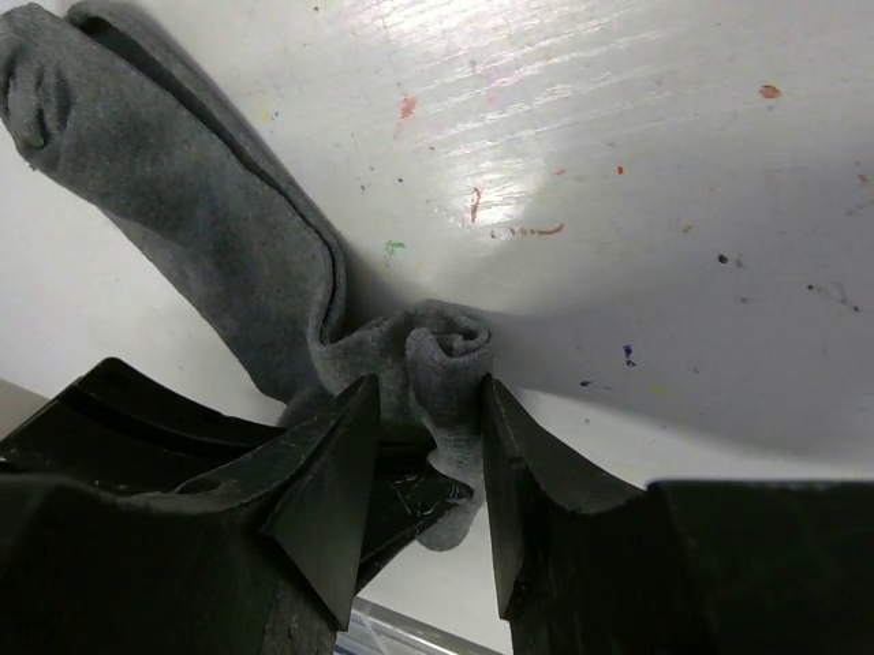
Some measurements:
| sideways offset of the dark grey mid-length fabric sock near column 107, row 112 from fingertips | Left by 9.7 centimeters |
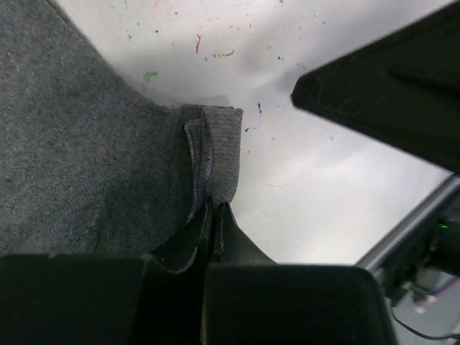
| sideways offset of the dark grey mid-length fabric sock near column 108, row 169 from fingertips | Left by 4.9 centimeters |
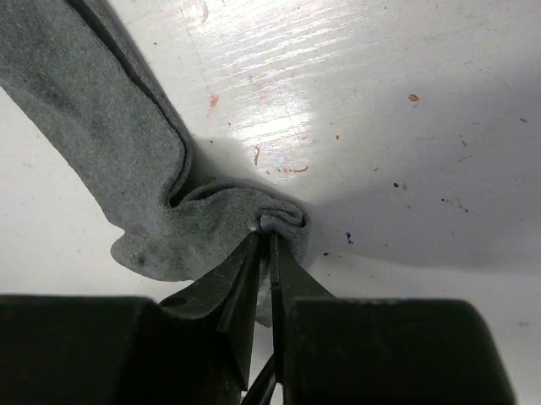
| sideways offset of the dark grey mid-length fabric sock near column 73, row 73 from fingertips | Left by 8.6 centimeters |
